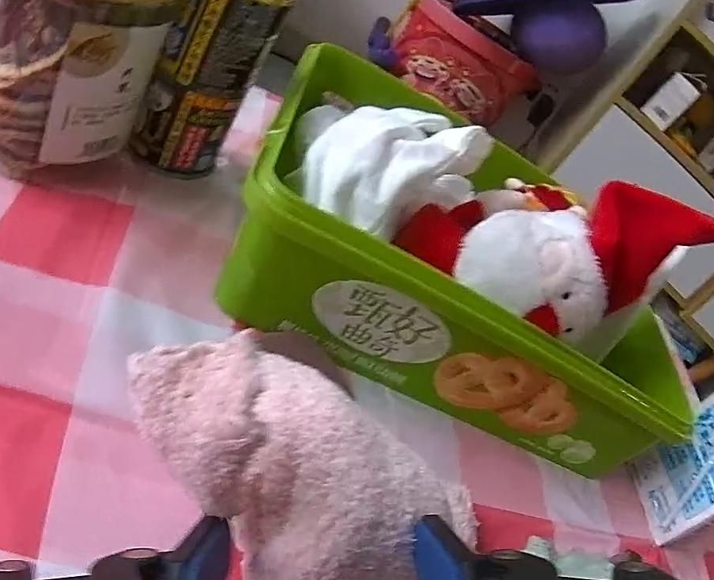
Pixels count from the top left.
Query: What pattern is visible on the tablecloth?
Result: The tablecloth has a checked pattern in red, pink and white.
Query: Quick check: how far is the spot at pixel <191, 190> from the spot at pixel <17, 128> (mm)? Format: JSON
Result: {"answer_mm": 96}
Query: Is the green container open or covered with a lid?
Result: Open, without a lid
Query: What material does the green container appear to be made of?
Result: Plastic
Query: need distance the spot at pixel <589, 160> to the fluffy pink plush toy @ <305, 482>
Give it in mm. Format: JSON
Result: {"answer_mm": 960}
